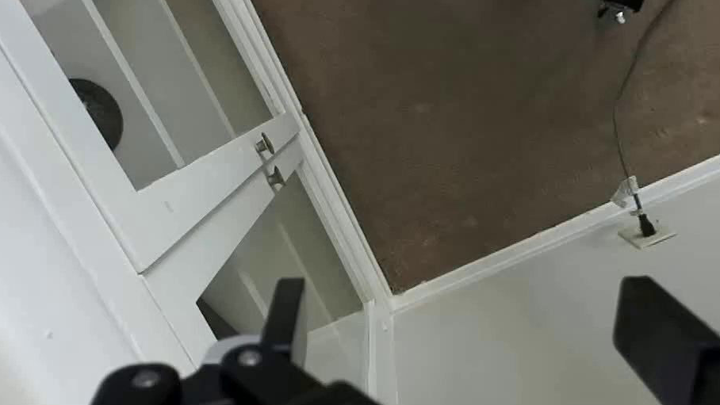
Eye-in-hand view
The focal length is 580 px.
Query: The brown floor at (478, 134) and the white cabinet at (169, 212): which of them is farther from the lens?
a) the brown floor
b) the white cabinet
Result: a)
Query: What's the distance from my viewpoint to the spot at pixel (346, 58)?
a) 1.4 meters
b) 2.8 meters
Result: a)
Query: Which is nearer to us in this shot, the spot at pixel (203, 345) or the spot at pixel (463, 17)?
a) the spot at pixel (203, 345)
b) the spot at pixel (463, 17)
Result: a)
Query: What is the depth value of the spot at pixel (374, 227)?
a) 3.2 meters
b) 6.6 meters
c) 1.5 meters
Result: c)
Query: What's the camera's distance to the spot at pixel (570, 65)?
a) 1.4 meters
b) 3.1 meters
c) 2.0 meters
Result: a)
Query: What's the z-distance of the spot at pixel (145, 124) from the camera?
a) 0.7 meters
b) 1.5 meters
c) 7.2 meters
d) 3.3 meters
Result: a)
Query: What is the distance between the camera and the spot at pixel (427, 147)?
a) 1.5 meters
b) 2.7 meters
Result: a)
